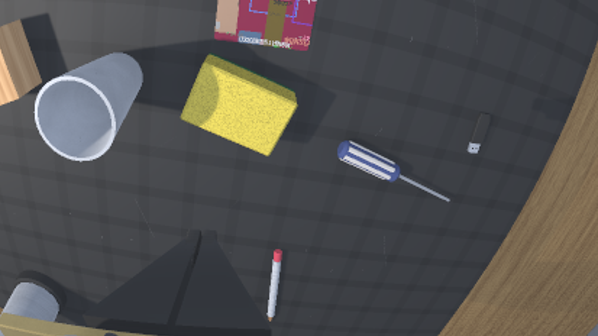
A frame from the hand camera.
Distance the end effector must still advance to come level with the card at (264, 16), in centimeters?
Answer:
23.3 centimeters.
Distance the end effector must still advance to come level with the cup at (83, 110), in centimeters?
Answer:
18.5 centimeters.
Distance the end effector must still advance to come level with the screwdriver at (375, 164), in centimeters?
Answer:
22.1 centimeters.
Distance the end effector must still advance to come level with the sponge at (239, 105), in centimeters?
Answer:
19.7 centimeters.
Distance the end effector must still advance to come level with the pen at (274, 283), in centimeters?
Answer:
23.4 centimeters.
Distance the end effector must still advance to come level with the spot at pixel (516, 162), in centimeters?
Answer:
24.4 centimeters.
